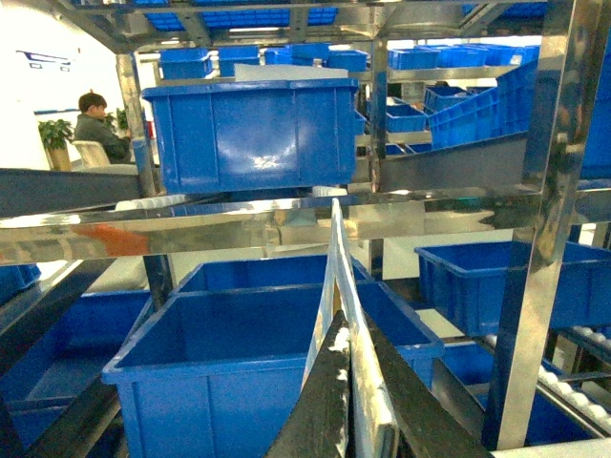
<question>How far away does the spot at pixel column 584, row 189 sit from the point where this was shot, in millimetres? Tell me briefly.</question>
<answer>Estimated at 385 mm.</answer>
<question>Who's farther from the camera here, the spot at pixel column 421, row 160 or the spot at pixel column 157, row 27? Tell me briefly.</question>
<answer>Farther: the spot at pixel column 157, row 27</answer>
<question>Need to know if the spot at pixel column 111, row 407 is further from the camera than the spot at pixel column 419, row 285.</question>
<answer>No</answer>
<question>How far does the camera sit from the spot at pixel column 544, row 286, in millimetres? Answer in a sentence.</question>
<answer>The depth is 414 mm.</answer>
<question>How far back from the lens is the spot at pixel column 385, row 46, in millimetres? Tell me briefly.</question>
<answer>Estimated at 971 mm.</answer>
